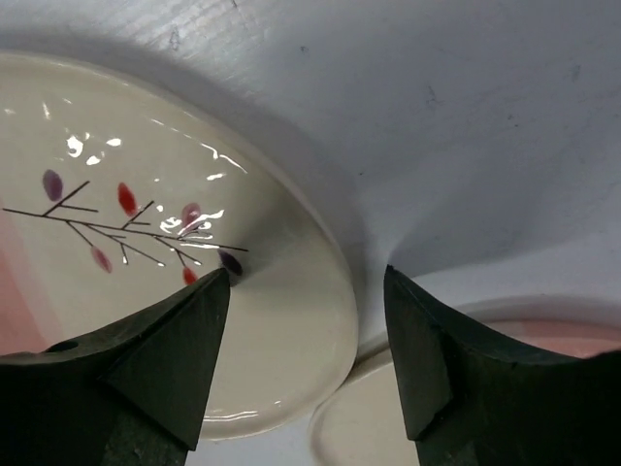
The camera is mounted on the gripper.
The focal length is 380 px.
The depth at the twig plate at (147,147) is 4.9 in.
From where the picture was taken, the spot at (394,244) is about 5.6 in away.
Seen from the camera, the spot at (6,328) lies at a depth of 7.6 in.
Measured in 3D, the distance from the spot at (229,321) to the twig plate at (147,147) is 3.4 in.
The distance from the spot at (394,244) to the spot at (6,328) is 7.9 in.
In this photo, of the spot at (74,25) and the spot at (174,201), the more distant one is the spot at (174,201).
